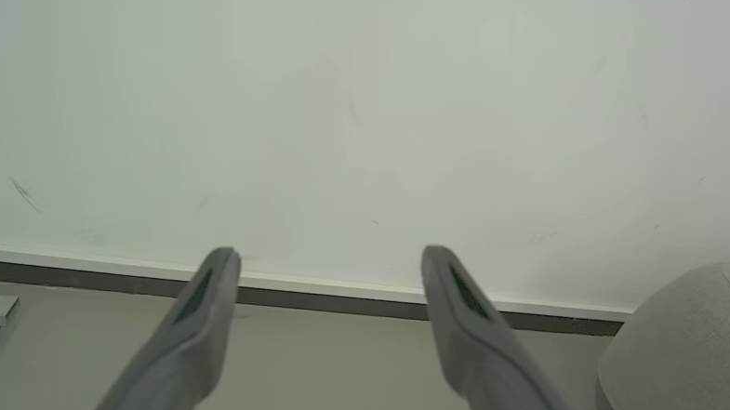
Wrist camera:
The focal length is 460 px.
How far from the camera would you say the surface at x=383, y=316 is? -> Roughly 850 mm.
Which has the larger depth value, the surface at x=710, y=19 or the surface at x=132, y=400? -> The surface at x=710, y=19 is deeper.
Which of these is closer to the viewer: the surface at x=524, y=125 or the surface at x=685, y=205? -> The surface at x=524, y=125 is the nearer one.
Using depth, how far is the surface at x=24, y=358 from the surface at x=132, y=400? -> Close to 725 mm.
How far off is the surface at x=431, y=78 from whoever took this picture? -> That's 643 mm.
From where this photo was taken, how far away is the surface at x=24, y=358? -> The surface at x=24, y=358 sits about 594 mm away.
